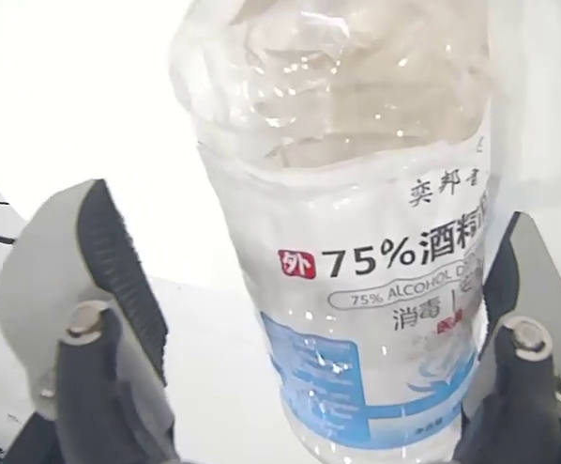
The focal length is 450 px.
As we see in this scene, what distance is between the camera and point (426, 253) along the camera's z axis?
0.283 ft

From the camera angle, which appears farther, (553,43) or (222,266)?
(222,266)

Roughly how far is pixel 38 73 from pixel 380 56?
0.512 feet

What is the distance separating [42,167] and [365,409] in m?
0.186

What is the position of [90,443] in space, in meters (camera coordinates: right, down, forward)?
(-0.030, 0.033, 0.074)

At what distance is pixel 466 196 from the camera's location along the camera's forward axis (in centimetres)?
8.3

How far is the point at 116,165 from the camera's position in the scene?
192 millimetres

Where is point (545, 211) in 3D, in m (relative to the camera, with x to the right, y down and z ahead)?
(0.079, -0.006, 0.127)

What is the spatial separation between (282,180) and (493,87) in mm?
70

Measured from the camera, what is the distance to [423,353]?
102mm

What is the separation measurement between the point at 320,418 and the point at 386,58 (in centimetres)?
9.0

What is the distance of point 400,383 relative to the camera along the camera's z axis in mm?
106

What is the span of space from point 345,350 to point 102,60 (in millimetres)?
129

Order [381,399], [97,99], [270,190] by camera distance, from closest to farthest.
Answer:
[270,190] < [381,399] < [97,99]

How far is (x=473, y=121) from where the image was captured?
0.075m

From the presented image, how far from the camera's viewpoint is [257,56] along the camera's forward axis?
0.236 ft

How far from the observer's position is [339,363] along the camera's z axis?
0.339 ft

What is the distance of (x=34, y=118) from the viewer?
19.6 centimetres

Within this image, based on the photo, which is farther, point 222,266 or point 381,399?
point 222,266

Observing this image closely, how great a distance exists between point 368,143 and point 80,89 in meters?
0.140

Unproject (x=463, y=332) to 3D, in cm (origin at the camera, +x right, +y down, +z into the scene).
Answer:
(4.4, 2.4, 10.6)

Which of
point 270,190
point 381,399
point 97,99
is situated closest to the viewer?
point 270,190
